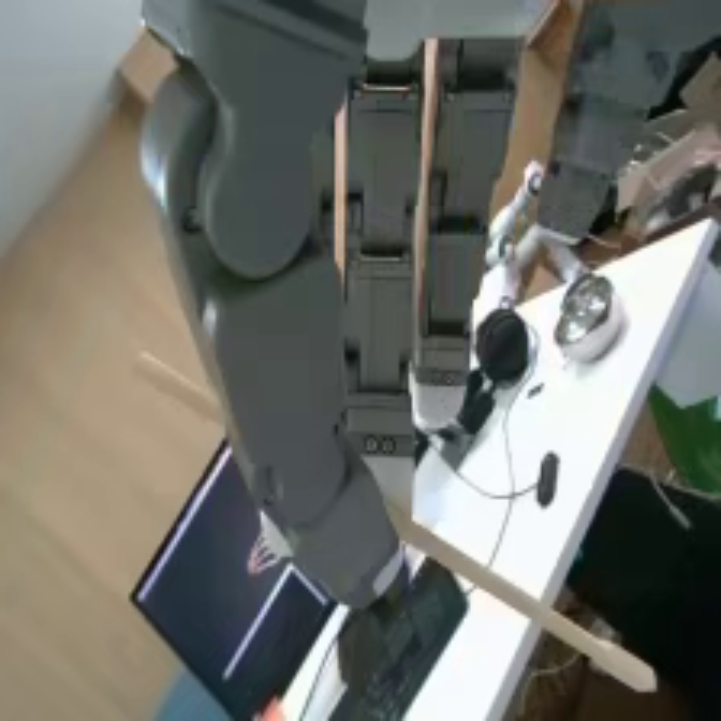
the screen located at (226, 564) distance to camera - 0.8 meters
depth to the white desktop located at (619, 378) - 0.6 meters
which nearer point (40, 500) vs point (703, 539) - Point (703, 539)
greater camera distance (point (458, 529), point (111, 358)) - Point (111, 358)
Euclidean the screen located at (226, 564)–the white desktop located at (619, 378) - 0.7 meters
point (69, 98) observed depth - 2.1 meters
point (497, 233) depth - 2.5 meters
